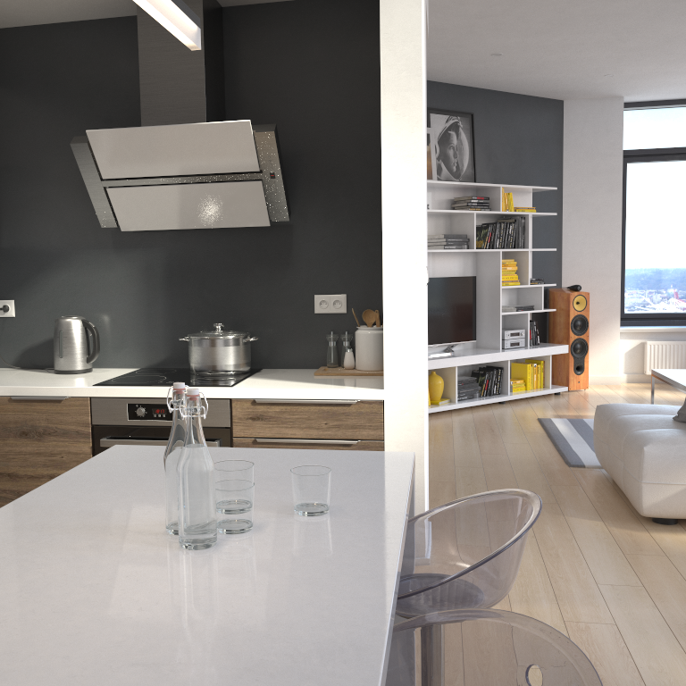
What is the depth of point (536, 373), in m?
7.896
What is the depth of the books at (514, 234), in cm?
774.4
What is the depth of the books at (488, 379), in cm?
753.3
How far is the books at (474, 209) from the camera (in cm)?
741.8
